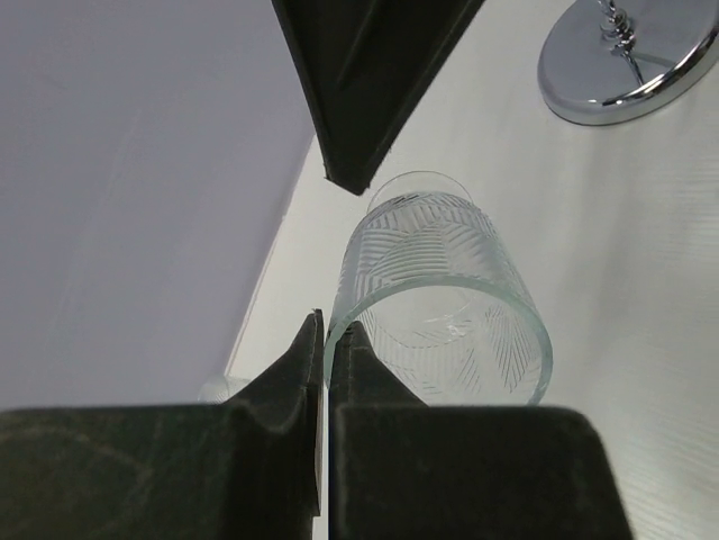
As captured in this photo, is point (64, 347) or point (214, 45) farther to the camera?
point (214, 45)

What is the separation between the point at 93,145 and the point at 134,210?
8.7 cm

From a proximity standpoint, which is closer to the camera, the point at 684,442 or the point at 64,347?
the point at 684,442

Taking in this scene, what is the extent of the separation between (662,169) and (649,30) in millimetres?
119

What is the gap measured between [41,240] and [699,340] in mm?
630

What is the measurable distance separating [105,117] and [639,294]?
1.908 feet

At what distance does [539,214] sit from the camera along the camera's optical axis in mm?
396

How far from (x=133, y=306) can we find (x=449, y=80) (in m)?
0.49

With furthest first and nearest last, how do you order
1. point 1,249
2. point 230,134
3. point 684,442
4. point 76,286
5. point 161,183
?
point 230,134 → point 161,183 → point 76,286 → point 1,249 → point 684,442

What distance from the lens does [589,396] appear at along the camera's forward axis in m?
0.33

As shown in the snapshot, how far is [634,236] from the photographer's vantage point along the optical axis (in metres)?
0.34

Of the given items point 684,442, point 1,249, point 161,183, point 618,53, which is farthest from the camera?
point 161,183

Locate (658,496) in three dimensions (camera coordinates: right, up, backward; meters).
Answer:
(0.192, -0.143, -0.282)

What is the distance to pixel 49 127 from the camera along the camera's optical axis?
482mm

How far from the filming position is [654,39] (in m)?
0.35

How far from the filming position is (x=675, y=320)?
0.994 ft

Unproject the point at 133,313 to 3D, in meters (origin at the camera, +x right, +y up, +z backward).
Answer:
(-0.302, -0.050, -0.575)

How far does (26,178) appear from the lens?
477 mm

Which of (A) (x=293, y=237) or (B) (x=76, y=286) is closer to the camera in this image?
(B) (x=76, y=286)

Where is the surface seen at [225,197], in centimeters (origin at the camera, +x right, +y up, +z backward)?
(-19.7, 11.2, -63.1)

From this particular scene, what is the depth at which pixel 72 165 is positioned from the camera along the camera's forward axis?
0.50m

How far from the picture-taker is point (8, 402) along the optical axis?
0.50 meters

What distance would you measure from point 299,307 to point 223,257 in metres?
0.15
